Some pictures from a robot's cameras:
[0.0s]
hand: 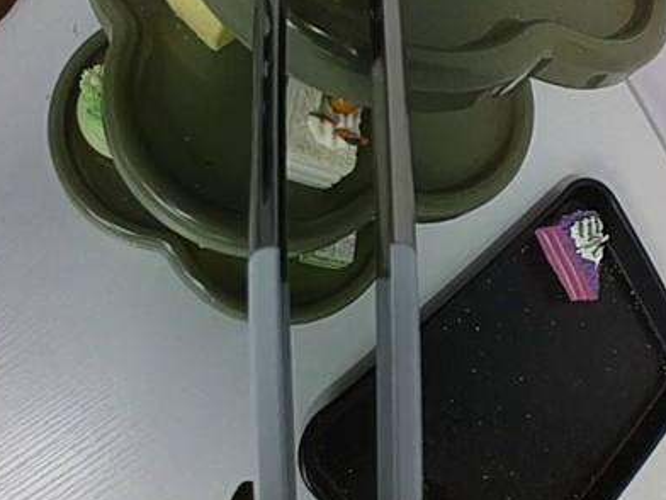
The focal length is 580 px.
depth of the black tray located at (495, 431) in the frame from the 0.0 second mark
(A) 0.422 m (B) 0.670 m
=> (A)
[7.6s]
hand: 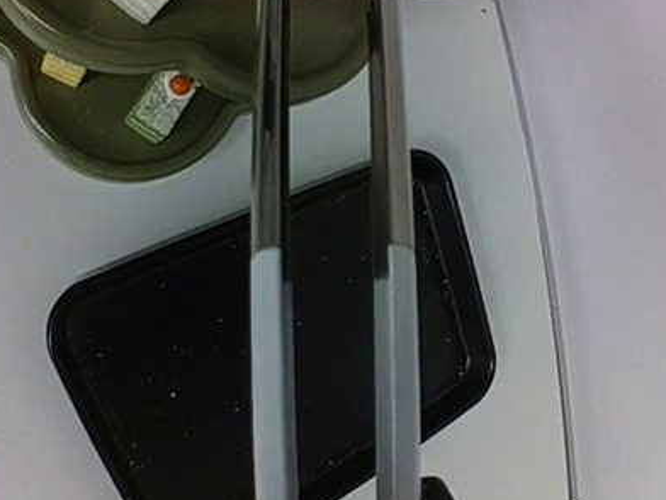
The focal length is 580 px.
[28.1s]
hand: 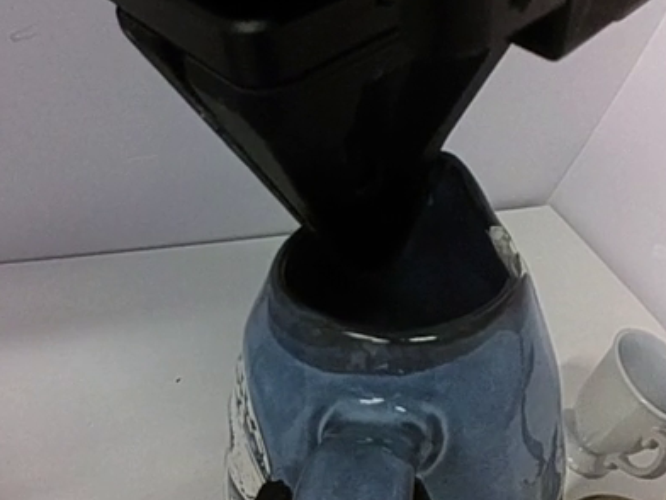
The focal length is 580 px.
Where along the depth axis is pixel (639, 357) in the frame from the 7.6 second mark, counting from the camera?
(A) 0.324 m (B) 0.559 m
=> (B)
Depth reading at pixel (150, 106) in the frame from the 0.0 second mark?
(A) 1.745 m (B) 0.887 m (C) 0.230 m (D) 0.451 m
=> (C)
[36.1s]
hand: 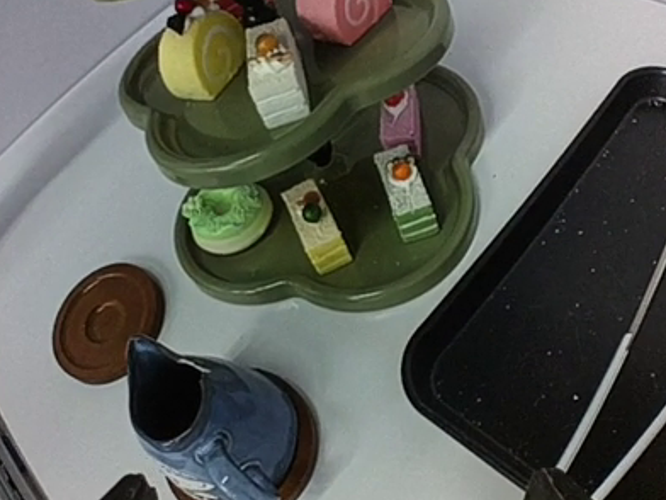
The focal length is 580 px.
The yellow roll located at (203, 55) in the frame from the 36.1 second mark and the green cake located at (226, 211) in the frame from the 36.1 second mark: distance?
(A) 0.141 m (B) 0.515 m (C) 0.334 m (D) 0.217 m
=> (A)
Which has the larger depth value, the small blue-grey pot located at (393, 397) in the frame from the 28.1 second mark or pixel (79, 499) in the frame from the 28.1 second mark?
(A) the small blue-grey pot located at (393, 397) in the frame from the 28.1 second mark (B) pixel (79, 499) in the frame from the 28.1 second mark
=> (B)
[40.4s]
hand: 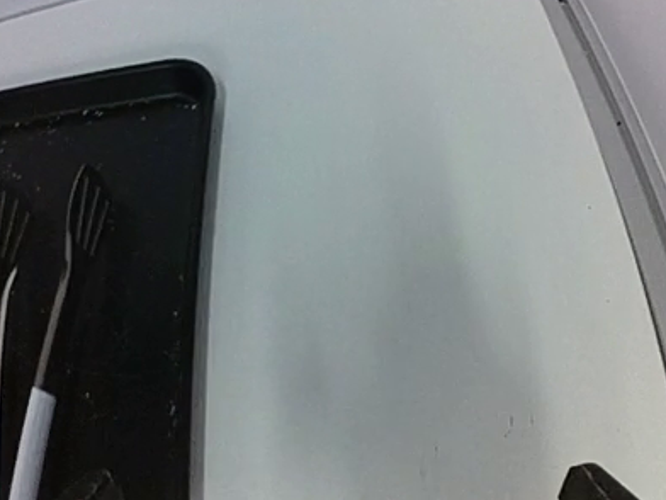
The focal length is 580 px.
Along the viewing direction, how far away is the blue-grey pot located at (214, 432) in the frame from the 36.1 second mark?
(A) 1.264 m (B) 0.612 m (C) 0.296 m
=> (C)
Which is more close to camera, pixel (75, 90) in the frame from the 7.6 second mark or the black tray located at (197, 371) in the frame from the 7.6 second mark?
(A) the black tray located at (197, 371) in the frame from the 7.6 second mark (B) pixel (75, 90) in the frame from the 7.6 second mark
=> (B)
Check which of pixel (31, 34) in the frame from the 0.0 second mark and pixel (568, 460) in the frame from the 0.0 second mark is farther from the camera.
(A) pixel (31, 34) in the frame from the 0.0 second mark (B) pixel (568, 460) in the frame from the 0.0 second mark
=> (B)
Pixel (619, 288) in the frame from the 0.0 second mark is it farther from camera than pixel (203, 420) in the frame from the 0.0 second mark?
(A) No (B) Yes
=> (B)
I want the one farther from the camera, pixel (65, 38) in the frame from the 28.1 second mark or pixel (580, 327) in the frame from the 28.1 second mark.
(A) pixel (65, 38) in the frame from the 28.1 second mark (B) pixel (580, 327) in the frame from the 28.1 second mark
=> (B)
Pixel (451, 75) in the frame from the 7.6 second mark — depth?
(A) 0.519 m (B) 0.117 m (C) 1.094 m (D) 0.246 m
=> (A)
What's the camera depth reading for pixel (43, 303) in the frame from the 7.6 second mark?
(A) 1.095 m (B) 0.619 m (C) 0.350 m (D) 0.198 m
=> (C)
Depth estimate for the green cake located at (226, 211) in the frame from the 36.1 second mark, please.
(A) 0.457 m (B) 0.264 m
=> (A)
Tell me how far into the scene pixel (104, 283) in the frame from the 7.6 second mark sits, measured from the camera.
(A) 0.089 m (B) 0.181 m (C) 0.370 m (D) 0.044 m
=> (C)
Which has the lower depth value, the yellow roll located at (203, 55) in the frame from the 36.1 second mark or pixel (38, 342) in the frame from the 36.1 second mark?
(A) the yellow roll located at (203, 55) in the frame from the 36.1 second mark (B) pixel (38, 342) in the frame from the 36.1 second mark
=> (A)
